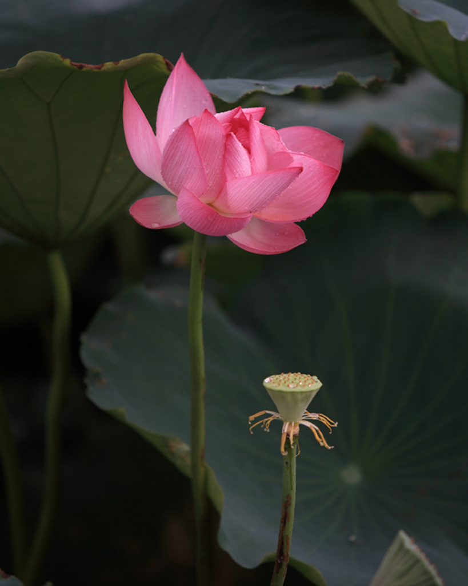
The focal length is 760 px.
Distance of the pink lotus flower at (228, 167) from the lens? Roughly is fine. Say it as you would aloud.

Twenty-two inches

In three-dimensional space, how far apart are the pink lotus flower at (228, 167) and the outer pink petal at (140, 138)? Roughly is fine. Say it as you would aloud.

Three inches

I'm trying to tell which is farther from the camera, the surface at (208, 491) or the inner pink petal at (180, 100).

The surface at (208, 491)

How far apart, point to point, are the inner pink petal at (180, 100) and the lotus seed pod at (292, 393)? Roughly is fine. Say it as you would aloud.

Ten inches

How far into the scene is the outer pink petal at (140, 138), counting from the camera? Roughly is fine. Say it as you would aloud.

Twenty-three inches

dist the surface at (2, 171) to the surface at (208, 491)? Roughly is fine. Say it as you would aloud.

Sixteen inches

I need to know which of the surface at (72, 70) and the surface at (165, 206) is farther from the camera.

The surface at (72, 70)

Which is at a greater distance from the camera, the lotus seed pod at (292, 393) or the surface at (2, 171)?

The surface at (2, 171)

